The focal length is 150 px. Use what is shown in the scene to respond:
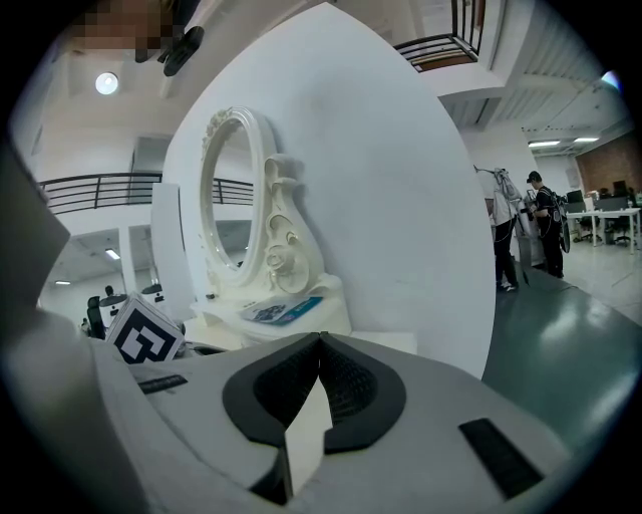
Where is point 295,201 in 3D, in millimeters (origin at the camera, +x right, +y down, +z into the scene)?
(-62, -130, 346)

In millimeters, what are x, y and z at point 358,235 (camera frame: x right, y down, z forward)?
(71, -40, 285)

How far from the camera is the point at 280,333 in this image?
18.8cm

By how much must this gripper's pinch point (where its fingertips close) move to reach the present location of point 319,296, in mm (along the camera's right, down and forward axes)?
(3, 27, 187)

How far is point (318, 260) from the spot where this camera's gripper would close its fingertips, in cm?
19.6

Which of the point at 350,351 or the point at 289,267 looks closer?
the point at 350,351

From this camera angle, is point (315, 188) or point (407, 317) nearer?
point (407, 317)

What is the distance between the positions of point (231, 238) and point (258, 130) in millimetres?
401

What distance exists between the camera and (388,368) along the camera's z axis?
62mm

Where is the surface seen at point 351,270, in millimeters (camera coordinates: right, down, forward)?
(60, 29, 301)

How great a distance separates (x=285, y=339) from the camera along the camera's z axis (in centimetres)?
9.7

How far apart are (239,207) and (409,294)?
0.577m

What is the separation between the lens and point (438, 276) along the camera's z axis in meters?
0.220

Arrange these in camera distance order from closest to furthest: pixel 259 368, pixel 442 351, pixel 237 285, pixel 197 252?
1. pixel 259 368
2. pixel 442 351
3. pixel 237 285
4. pixel 197 252

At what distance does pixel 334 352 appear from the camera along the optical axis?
0.085 meters

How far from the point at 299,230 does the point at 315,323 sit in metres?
0.174

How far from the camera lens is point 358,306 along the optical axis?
30.2 cm

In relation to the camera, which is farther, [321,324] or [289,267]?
[289,267]

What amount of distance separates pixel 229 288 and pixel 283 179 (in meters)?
0.454

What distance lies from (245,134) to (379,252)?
0.571 m

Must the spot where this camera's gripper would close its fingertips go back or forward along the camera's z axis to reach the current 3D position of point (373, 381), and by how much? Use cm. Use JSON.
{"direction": "back", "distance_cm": 5.1}

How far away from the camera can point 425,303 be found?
0.235m

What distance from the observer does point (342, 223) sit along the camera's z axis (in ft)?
0.975

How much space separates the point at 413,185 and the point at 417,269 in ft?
0.475

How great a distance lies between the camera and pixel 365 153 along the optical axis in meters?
0.251

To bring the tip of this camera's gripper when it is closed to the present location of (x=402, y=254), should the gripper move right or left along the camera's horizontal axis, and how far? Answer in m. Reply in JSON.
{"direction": "right", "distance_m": 0.150}

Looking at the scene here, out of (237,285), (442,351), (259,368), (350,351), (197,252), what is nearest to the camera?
(259,368)
